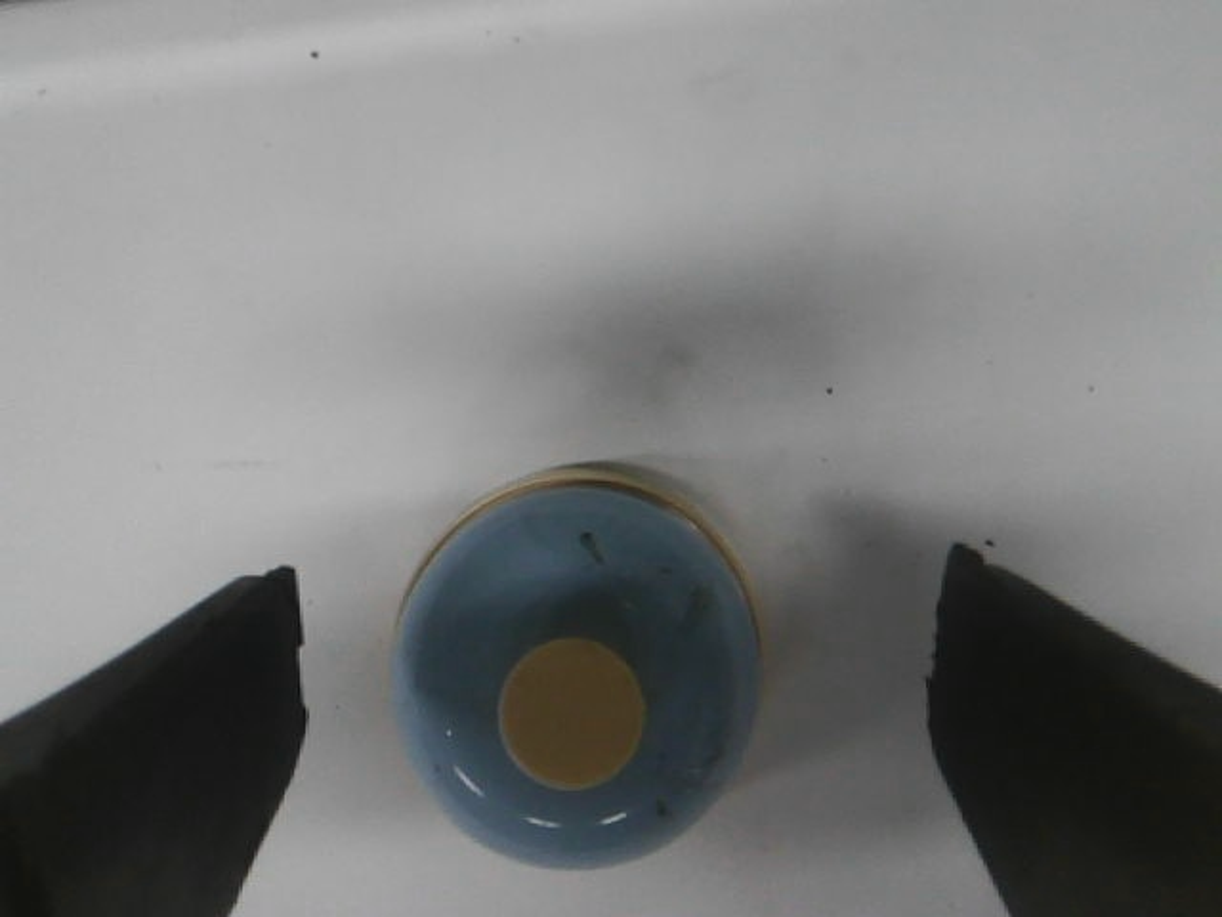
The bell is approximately 56 mm in width.
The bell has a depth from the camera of 133 mm.
